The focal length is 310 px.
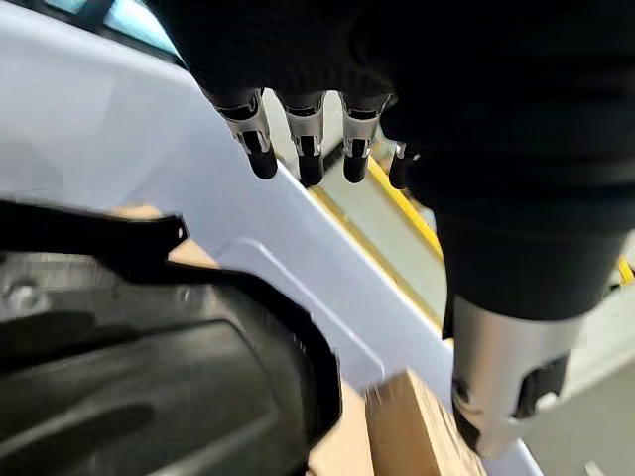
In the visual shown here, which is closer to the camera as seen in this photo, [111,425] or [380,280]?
[111,425]

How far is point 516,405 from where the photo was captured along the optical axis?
0.064 m

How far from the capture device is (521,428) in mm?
67

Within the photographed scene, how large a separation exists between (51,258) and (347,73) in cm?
15.0

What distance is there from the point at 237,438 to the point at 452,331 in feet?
0.399

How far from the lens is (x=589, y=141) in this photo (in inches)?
1.63

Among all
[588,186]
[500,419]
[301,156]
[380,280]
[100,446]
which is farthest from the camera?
[380,280]

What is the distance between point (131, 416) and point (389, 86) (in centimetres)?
14.7

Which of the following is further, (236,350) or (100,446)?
(236,350)

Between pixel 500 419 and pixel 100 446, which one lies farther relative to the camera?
pixel 100 446

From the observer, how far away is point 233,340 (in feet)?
0.590

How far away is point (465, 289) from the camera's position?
60mm

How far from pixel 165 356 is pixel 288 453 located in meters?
0.077

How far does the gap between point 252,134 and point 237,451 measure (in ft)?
0.470

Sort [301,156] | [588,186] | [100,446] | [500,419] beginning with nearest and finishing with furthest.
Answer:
[588,186] → [500,419] → [100,446] → [301,156]

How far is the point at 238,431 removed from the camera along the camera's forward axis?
0.479 ft

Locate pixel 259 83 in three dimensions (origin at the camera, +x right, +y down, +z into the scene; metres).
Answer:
(-0.016, -0.043, 0.078)

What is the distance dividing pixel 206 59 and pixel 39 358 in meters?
0.125

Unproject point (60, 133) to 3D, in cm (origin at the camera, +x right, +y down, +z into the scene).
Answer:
(-15.9, -7.4, 18.7)

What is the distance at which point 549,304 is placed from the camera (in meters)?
0.052

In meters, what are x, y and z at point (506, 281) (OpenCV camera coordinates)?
(0.032, 0.004, 0.054)

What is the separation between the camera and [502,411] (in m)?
0.065

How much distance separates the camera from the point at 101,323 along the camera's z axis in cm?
13.9
